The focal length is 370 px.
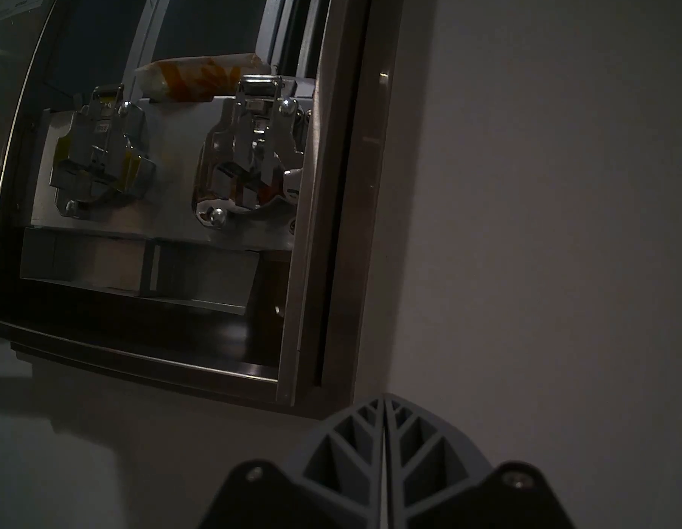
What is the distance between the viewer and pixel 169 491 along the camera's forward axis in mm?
289

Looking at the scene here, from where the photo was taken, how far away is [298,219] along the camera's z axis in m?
0.220

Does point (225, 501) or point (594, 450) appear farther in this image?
point (594, 450)

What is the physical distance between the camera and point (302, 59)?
0.852 ft

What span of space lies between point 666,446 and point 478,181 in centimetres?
24.8

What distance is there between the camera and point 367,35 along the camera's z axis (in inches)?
10.19

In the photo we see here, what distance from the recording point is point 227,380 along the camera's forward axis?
225 millimetres

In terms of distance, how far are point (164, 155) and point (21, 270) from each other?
0.157 metres

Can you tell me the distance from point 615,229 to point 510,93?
124 mm

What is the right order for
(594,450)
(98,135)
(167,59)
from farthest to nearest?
1. (167,59)
2. (98,135)
3. (594,450)

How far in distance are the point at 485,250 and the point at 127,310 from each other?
0.824 ft

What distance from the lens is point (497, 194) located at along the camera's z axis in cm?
25.0

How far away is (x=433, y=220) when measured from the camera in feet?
0.845

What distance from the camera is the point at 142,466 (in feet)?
0.969

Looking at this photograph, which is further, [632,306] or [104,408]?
[104,408]

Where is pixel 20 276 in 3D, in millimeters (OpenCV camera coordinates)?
(-260, 6, 277)

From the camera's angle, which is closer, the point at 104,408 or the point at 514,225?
the point at 514,225

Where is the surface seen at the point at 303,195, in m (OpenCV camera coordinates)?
(-0.023, -0.041, 0.220)

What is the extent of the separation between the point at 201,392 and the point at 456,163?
234 millimetres

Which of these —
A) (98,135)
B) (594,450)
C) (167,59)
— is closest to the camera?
(594,450)

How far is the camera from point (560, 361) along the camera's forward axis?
0.768 feet

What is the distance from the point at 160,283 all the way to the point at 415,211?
18.6cm

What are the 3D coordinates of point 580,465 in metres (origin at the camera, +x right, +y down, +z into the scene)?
(0.174, 0.146, 0.226)
